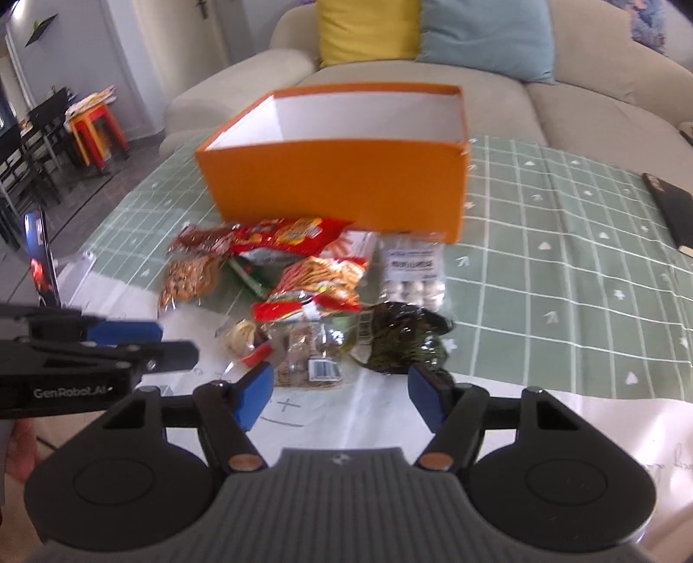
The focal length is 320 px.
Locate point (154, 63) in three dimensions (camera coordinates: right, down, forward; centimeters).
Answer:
(-137.1, -167.4, 162.5)

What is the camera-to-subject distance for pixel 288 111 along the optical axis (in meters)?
0.467

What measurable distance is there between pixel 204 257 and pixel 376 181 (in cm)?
21.0

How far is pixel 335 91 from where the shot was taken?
422 millimetres

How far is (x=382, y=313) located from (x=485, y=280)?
0.377 ft

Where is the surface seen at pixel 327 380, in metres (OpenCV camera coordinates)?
(-0.011, 0.063, 0.226)

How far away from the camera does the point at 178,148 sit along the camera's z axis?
66.6cm

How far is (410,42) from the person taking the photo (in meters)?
0.834

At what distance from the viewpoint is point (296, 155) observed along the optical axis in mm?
296

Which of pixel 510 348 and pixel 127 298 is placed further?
pixel 127 298

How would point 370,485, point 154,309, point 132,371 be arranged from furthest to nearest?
1. point 154,309
2. point 132,371
3. point 370,485

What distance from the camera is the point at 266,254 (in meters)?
0.307

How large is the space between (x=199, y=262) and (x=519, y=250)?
1.178ft

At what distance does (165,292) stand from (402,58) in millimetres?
1047

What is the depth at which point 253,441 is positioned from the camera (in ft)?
0.767

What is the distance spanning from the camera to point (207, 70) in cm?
215.4

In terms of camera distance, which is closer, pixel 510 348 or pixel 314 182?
pixel 510 348

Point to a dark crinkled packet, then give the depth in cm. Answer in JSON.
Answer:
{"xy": [403, 342], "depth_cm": 24.2}
